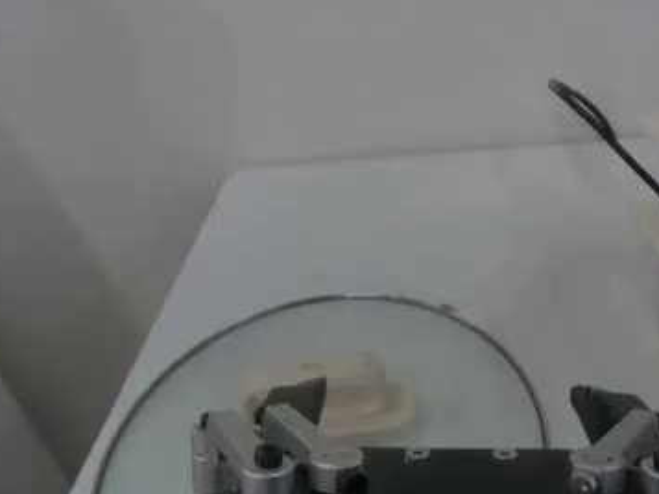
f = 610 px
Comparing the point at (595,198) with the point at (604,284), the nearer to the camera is the point at (604,284).
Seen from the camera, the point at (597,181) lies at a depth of 0.60 m.
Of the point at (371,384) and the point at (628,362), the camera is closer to the point at (371,384).
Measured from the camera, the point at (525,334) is 0.45 m away.
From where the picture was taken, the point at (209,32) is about 0.64 m away.
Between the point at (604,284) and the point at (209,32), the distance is 0.46 m.
